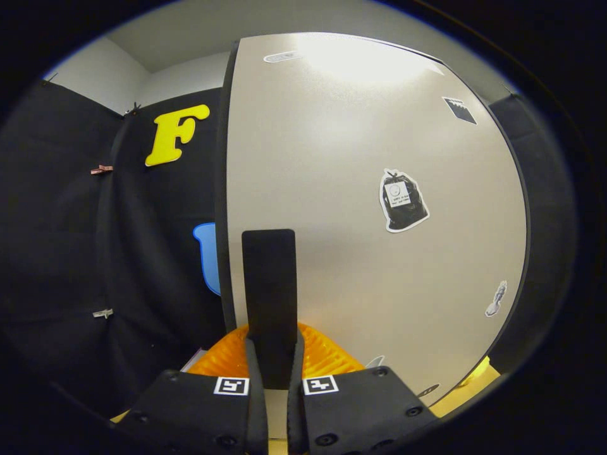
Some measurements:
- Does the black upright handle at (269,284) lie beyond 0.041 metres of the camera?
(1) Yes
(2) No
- (1)
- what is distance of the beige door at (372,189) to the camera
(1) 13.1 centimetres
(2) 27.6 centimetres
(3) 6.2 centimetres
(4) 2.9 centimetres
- (1)
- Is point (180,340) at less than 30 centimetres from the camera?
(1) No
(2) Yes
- (1)
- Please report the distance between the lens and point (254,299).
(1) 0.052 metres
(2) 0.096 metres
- (2)
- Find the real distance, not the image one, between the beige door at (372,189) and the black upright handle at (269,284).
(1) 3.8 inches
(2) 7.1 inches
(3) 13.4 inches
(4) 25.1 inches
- (1)
